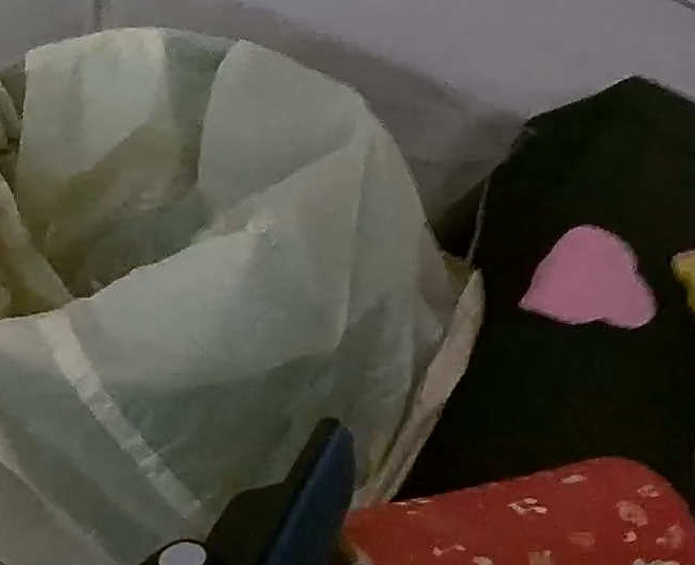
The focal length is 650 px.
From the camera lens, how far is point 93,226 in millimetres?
306

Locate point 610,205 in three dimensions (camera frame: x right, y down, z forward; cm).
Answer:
(13.8, -4.1, 32.4)

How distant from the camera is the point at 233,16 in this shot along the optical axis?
55.8cm

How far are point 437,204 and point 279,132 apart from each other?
0.989 ft

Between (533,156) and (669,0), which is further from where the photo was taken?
(669,0)

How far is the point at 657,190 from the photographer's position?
346 mm

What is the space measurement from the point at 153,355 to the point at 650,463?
168 millimetres

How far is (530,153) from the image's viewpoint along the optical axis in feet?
1.512

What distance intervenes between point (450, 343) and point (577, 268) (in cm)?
7.4

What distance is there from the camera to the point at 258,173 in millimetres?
293

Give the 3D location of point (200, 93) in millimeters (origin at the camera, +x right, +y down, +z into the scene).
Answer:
(-77, -91, 312)

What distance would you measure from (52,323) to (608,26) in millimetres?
662

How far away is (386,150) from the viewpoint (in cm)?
25.2

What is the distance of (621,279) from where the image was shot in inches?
10.94

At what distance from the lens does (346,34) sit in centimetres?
53.7

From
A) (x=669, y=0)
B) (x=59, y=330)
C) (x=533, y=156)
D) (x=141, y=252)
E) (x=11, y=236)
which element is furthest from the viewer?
(x=669, y=0)

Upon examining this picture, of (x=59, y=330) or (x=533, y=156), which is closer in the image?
(x=59, y=330)
